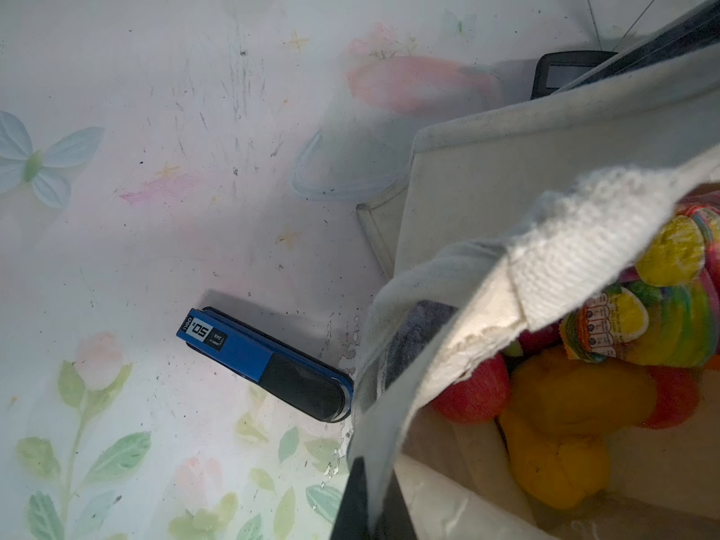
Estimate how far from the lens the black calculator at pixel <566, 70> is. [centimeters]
Around 30.5 centimeters.
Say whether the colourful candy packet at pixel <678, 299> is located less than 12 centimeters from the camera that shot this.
nope
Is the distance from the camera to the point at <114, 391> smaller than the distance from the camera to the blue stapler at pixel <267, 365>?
nope
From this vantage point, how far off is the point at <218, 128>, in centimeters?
About 33.4 centimeters.
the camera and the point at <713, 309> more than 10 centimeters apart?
yep
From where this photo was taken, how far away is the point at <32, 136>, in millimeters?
It's about 323 millimeters away.
